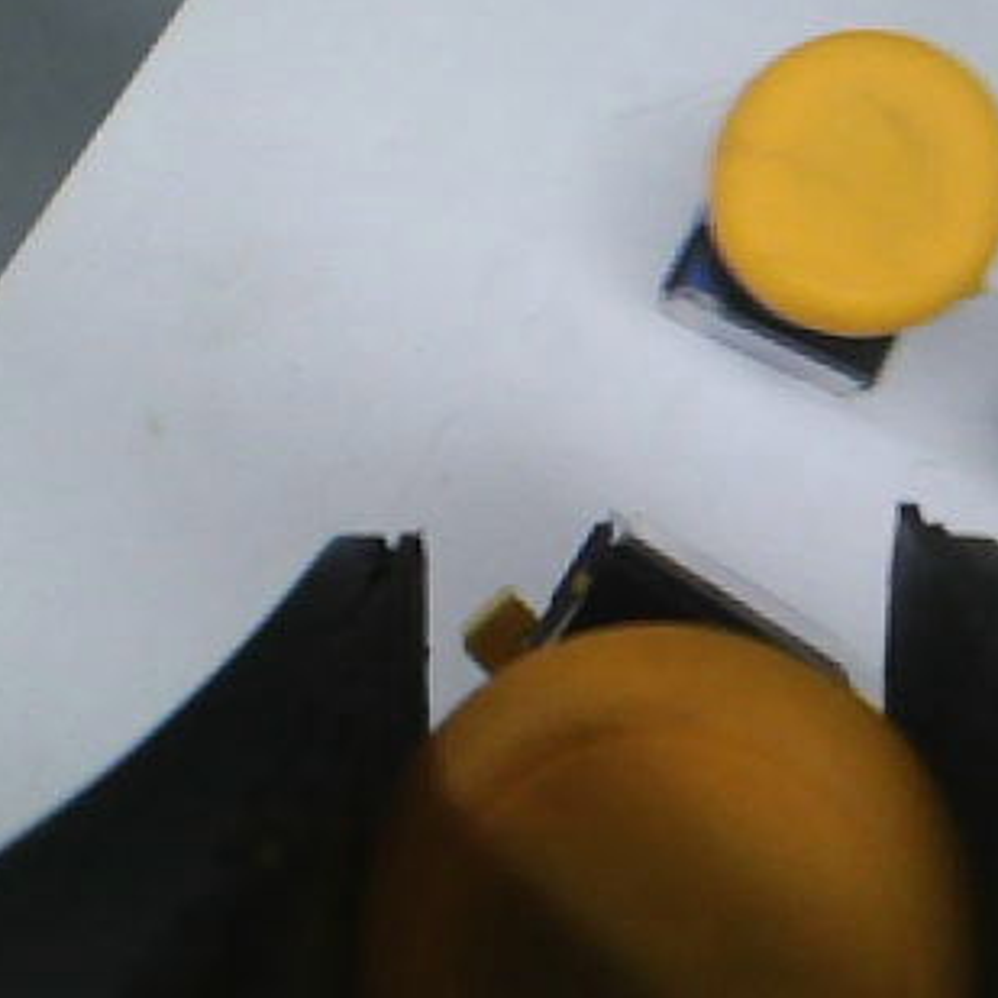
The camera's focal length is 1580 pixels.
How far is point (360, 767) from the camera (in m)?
0.102
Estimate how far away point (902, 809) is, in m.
0.103
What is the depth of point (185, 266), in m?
0.259
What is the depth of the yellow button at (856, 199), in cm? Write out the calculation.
Physical span ≈ 3.8 cm
Edges: (795, 322), (934, 45)
Apparent span = √((934 - 795)² + (322 - 45)²) = 310 px
Distance from the camera = focal length × physical span / apparent span = 1580 × 3.8 / 310 = 19.4 cm
